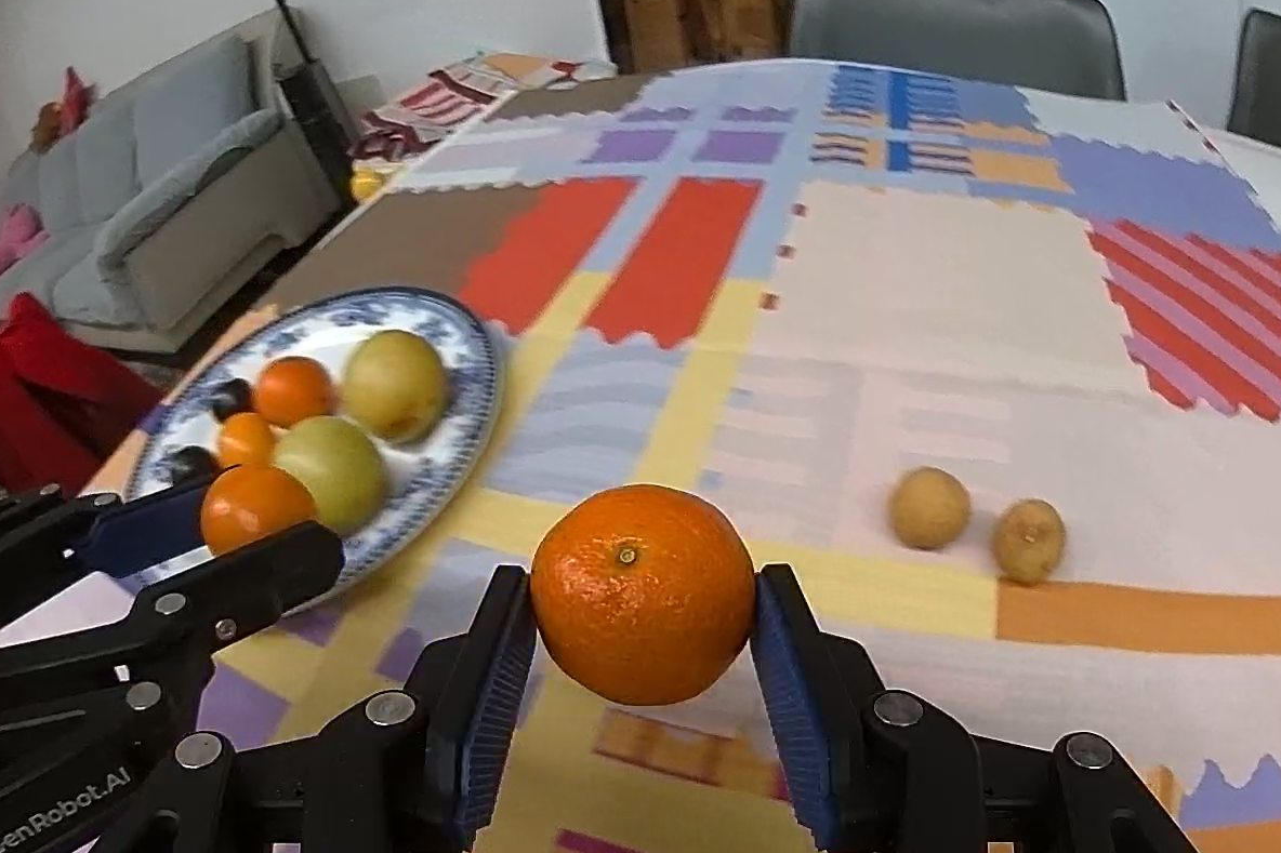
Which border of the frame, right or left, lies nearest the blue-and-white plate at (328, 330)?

left

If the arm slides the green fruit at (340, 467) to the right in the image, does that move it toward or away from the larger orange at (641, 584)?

toward

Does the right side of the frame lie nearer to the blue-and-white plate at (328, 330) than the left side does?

no

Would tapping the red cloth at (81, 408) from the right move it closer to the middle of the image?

no

